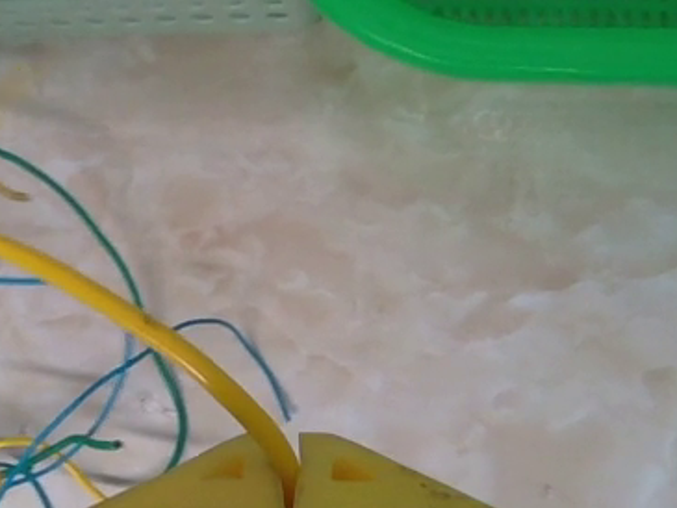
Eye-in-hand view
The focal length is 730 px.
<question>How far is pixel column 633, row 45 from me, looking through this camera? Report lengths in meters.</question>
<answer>0.191m</answer>
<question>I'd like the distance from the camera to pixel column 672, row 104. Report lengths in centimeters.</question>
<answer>28.6cm</answer>
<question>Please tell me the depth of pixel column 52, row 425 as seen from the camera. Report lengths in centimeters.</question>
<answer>29.1cm</answer>
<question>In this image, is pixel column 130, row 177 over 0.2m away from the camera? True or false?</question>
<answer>true</answer>
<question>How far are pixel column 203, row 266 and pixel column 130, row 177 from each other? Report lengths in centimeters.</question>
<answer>4.9cm</answer>
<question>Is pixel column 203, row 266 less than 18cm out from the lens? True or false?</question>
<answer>false</answer>
